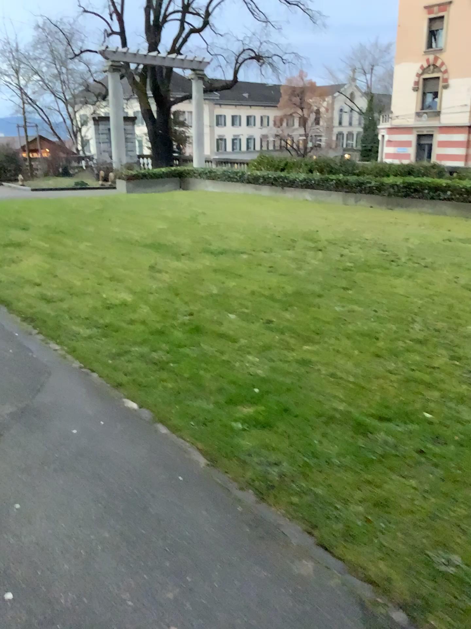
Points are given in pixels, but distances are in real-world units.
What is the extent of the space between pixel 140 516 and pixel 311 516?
72 centimetres

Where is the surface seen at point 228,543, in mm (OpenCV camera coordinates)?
(-25, 924, 2051)

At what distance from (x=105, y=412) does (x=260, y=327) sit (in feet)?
5.46

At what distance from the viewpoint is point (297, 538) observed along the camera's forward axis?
2076mm

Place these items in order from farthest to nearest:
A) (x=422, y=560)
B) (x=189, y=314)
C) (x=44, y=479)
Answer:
(x=189, y=314) > (x=44, y=479) > (x=422, y=560)

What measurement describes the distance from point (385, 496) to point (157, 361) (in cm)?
194

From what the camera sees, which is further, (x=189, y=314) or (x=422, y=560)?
(x=189, y=314)

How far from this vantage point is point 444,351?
3768 mm

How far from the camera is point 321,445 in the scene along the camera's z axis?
2.69 metres

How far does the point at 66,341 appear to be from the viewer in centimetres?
415

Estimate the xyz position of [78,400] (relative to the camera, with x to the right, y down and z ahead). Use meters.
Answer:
(-0.96, 0.57, 3.21)

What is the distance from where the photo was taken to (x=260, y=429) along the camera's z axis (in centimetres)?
285

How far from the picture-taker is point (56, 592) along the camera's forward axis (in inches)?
71.2

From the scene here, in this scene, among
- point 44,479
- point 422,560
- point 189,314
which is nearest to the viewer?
point 422,560

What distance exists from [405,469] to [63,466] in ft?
5.37

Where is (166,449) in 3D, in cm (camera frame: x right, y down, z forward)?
(-35, 73, 270)

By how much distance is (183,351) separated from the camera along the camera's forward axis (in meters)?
3.89

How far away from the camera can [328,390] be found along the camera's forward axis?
3.25 m

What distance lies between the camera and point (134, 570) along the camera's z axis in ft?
6.26

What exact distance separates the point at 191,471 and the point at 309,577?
0.82 m

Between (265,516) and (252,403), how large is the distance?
97 centimetres

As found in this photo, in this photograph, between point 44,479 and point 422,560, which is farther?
point 44,479
